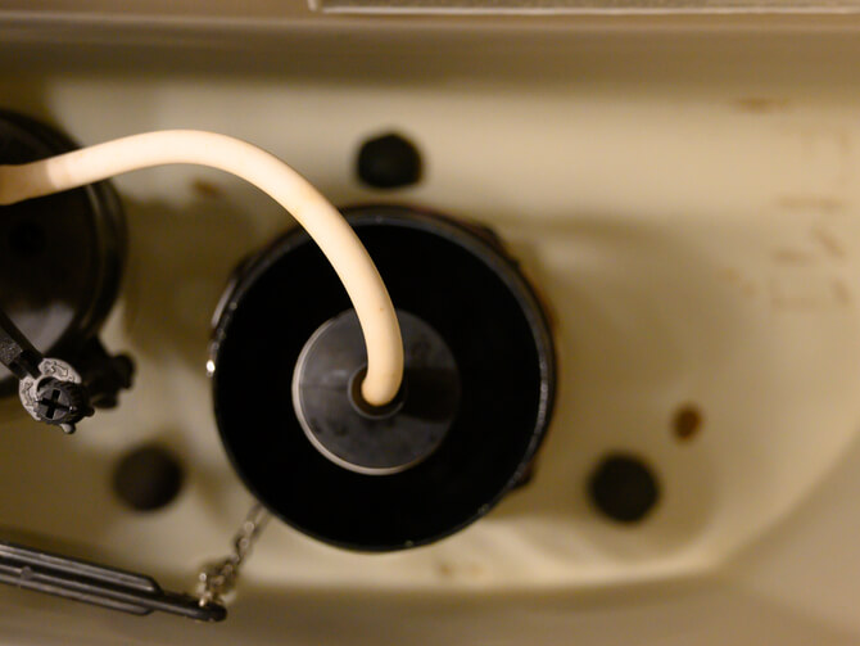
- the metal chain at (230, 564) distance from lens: 0.46 m
